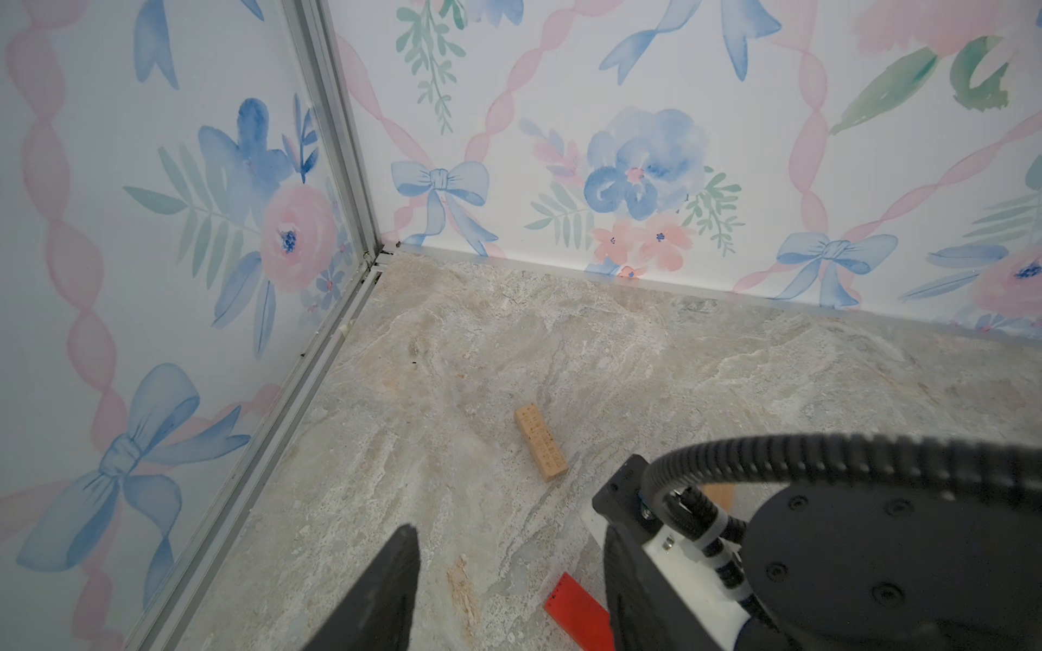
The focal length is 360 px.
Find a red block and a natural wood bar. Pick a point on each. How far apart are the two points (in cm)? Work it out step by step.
Red block: pixel (577, 611), depth ≈ 28.2 cm
Natural wood bar: pixel (540, 441), depth ≈ 36.5 cm
Gap across the image ≈ 10.2 cm
Depth gap = 36.5 - 28.2 = 8.3 cm
Straight-line distance = √(gap across the image² + depth gap²) = √(10.2² + 8.3²) = 13.2 cm
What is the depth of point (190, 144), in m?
0.30
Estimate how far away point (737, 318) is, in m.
0.52
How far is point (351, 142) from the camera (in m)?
0.49
